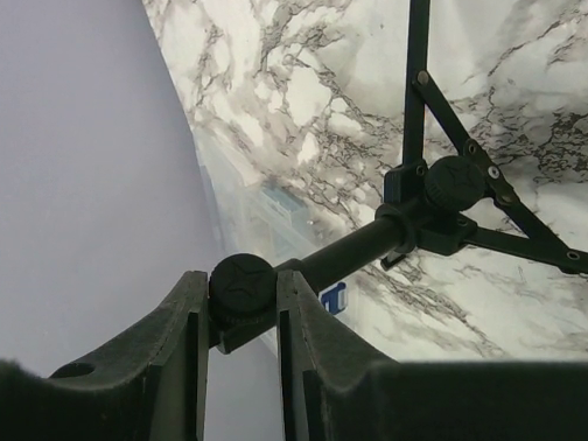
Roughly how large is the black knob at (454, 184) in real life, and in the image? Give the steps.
True size: about 2.2 cm
Endpoints: (425, 184), (484, 184)
Apparent size = 484 - 425 = 59 px
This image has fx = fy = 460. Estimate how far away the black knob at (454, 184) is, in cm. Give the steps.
Distance = focal length * true size / apparent size = 460 * 2.2 / 59 = 17.2 cm
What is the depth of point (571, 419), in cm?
3.1
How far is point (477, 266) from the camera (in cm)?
25.6
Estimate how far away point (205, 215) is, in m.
0.632
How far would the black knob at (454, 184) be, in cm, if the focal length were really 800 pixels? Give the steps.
Distance = focal length * true size / apparent size = 800 * 2.2 / 59 = 29.8 cm
